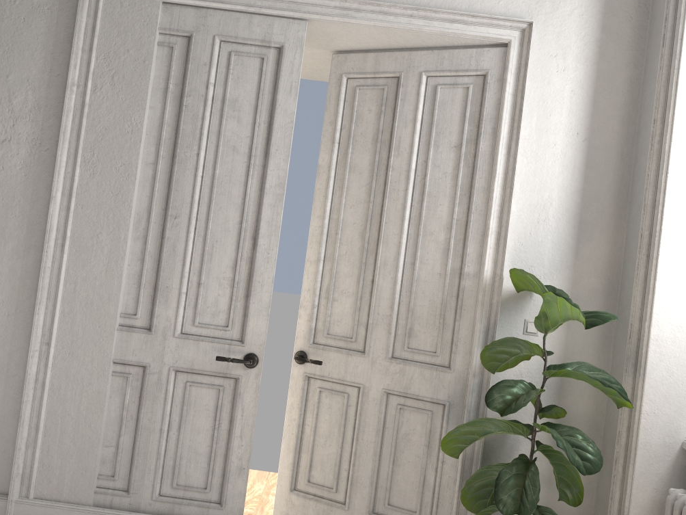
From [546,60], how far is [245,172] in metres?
1.70

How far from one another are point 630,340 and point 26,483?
312 cm

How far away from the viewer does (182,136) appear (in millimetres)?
3228

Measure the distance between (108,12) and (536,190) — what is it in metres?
2.45

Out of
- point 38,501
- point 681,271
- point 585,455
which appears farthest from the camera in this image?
point 38,501

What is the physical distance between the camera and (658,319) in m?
2.78

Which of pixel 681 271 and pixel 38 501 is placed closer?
pixel 681 271

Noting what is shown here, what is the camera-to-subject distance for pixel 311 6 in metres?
3.22

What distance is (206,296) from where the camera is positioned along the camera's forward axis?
10.5 ft

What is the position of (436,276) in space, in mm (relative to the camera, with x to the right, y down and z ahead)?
(509, 104, 3285)

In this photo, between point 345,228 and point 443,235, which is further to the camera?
point 345,228

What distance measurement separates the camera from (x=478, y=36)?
3201 millimetres

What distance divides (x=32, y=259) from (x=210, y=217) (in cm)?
96

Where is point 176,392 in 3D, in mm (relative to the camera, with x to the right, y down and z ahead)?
(-879, 711, 3195)

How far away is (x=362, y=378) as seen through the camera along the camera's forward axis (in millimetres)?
3384

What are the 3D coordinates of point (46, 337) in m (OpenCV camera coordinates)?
(-1.55, 0.42, 3.17)

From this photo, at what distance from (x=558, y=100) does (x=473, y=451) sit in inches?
73.8

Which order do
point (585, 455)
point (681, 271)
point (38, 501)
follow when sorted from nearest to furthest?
point (585, 455), point (681, 271), point (38, 501)

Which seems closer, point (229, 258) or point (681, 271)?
point (681, 271)

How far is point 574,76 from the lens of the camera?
3.19 m

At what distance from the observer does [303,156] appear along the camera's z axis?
43.6 metres

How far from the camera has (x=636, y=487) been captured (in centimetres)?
275

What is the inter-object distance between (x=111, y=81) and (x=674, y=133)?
282 centimetres
